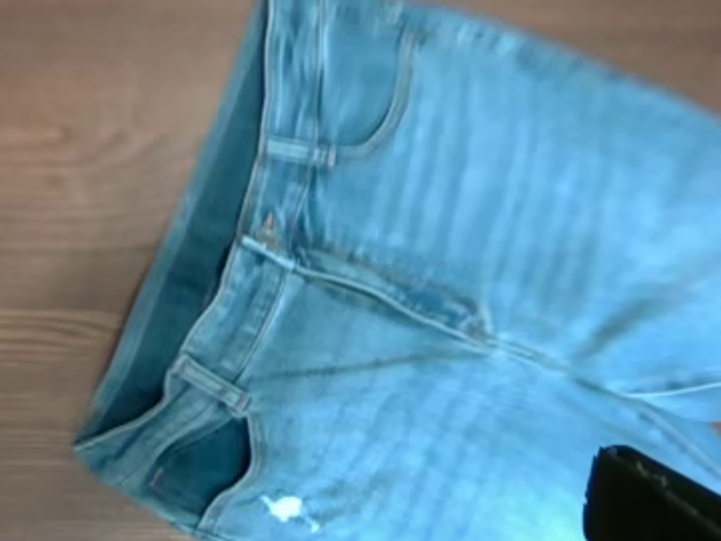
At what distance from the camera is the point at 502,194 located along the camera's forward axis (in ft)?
1.570

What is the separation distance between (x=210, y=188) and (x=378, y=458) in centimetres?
21.7

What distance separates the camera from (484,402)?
1.544 ft

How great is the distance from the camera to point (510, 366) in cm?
47.5

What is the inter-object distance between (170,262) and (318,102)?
15.1cm

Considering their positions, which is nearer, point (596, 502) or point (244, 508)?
point (596, 502)

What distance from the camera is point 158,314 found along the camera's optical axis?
1.387 ft

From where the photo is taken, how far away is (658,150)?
0.506 m

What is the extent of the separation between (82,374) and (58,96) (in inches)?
7.39

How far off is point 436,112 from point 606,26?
15.1 centimetres

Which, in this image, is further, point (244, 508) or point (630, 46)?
point (630, 46)

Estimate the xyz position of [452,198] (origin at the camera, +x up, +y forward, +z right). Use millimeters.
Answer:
(52, 471, 64)

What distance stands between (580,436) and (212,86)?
357mm

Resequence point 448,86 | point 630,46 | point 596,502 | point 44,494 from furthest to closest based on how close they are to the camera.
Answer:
point 630,46
point 448,86
point 44,494
point 596,502

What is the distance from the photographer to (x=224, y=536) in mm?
429

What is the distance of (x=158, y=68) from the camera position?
429 millimetres

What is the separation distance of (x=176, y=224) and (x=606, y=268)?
12.16 inches

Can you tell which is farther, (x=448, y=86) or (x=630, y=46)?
(x=630, y=46)

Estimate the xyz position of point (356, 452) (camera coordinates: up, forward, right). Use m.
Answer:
(-0.123, 0.450, -0.004)

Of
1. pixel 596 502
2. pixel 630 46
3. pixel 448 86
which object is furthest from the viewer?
pixel 630 46

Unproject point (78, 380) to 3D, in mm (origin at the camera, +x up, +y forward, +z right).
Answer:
(-73, 412, -186)

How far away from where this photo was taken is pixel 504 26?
0.484 meters

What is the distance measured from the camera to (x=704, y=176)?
20.20 inches
